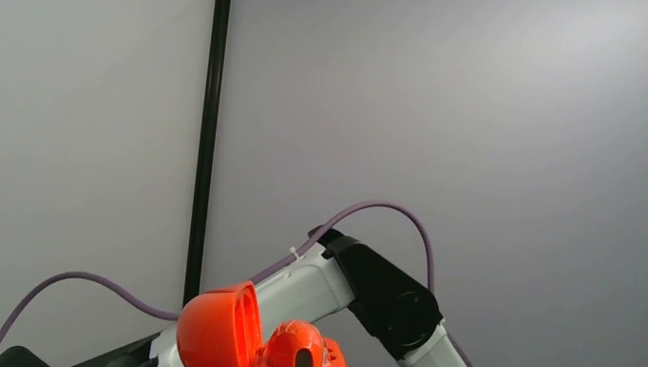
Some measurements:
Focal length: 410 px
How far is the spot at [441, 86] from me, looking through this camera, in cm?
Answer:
About 84.4 cm.
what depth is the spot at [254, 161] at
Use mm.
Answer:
About 1034 mm.
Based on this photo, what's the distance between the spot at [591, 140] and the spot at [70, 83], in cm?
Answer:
About 93.2 cm.
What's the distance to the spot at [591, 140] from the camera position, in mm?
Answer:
About 737 mm.
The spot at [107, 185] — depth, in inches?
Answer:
About 32.7 in.
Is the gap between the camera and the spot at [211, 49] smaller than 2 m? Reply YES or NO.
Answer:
YES.
